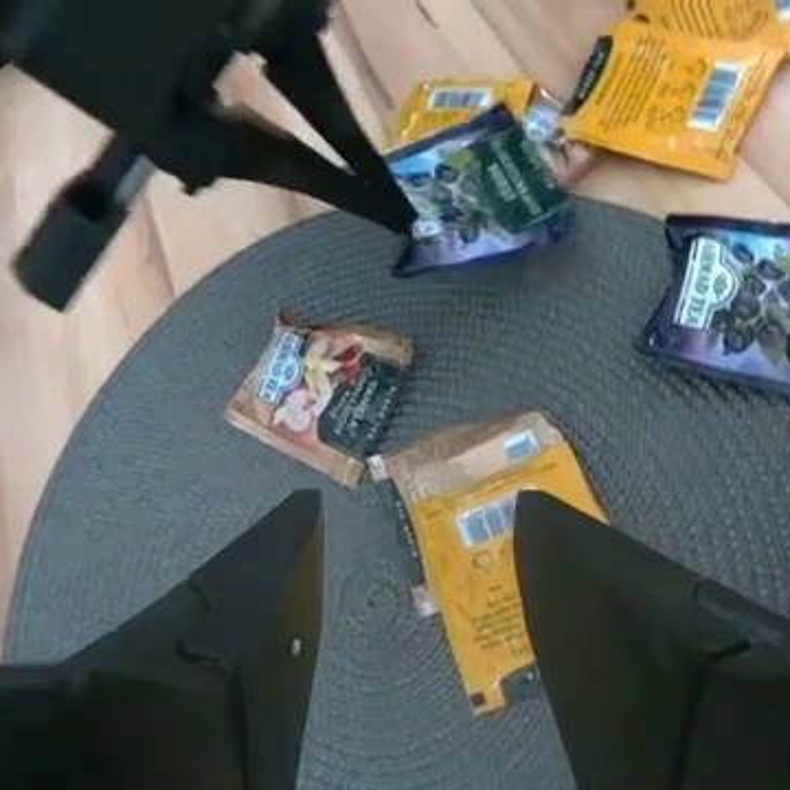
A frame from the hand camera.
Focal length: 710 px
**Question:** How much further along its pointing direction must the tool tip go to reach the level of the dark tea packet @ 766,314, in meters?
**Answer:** roughly 0.140 meters

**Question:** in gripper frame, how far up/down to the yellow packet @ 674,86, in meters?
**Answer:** 0.074 meters up

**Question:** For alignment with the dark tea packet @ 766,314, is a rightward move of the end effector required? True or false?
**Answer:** true

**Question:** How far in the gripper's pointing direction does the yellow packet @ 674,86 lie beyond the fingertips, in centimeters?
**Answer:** roughly 22.5 centimeters

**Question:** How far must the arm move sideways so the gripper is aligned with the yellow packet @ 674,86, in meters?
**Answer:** 0.121 meters to the right

